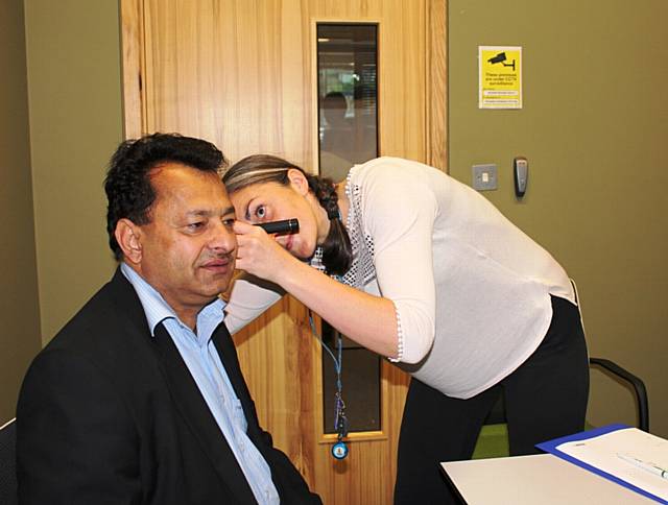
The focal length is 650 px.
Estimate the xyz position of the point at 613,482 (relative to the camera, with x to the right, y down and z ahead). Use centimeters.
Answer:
(52, 43, 121)

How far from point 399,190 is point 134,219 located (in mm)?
542

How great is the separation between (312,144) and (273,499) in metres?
1.75

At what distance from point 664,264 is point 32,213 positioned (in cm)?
286

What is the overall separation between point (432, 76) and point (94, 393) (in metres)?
2.24

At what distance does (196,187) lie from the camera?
1.30 m

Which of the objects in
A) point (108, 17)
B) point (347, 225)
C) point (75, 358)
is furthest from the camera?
point (108, 17)

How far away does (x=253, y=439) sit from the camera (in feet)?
4.89

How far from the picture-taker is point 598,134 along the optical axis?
2.99 metres

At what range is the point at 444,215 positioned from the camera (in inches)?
57.9

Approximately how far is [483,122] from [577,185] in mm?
540

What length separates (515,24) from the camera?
2.89 meters

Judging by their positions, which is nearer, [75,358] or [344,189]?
[75,358]

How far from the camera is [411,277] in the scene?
1260mm

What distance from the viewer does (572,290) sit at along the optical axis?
5.80 ft

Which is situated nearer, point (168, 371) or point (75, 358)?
point (75, 358)

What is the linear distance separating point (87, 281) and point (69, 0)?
115cm

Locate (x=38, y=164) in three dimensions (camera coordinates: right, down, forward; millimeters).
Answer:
(-1221, -364, 2662)

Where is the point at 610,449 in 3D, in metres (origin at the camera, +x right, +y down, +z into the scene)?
(0.57, 0.40, 1.32)

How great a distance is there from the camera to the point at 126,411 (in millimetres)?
1045

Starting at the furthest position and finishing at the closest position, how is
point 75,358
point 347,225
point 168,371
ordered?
point 347,225, point 168,371, point 75,358

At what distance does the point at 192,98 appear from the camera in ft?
8.98
